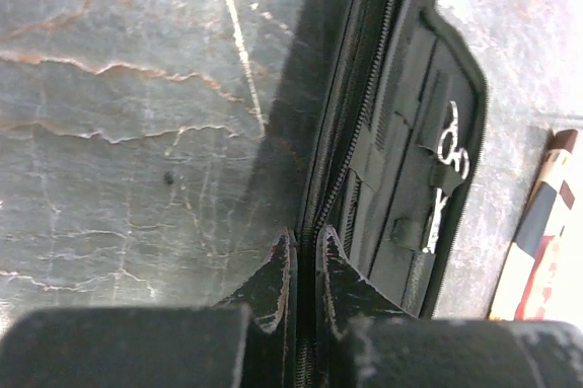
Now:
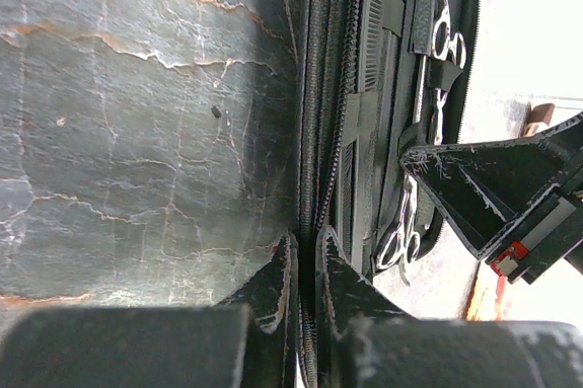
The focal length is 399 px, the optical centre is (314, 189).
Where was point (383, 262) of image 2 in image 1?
hidden
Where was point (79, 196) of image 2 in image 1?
[20, 270]
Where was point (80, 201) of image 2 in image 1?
[21, 275]
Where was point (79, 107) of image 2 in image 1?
[18, 190]
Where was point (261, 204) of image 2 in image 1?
[223, 260]
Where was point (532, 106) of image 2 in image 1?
[554, 131]
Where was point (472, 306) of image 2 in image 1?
hidden
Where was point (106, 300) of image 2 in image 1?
hidden
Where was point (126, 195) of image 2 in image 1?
[71, 265]
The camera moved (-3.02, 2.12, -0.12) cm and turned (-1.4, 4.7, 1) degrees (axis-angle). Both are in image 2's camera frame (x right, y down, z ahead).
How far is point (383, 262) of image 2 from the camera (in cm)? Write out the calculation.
Match in image 1: hidden, so can't triangulate
Depth by eye ≈ 26.3 cm
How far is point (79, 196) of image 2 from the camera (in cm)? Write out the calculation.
Match in image 1: (20, 270)
Lens distortion: small
Without the rotation = (20, 270) rotated by (1.4, -4.7, -1) degrees = (-31, 271)
Parallax in x = -31 − 79 = -110 px
Pixels from centre = -31 − 314 = -345 px
Depth = (focal length × move right − pixels from centre × move ahead) ÷ parallax = (399 × (-3.02) − (-345) × (-0.12)) ÷ (-110) = (-1204.98 − 41.4) ÷ (-110) = -1246.38 ÷ (-110) = 11.3 cm
